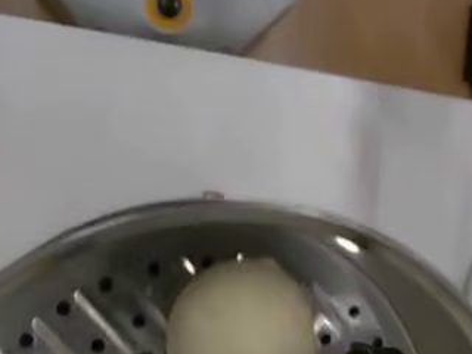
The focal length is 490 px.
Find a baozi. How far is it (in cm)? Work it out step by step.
Pixel: (239, 320)
Edges: (167, 333), (313, 327)
Size in the image = sqrt((313 - 167)^2 + (333 - 327)^2) = 146 px
True size: about 6.8 cm
Depth = focal length * true size / size in the image = 490 * 6.8 / 146 = 22.8 cm
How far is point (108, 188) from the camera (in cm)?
37.6
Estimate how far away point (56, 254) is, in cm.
16.8
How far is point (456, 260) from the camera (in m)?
0.453
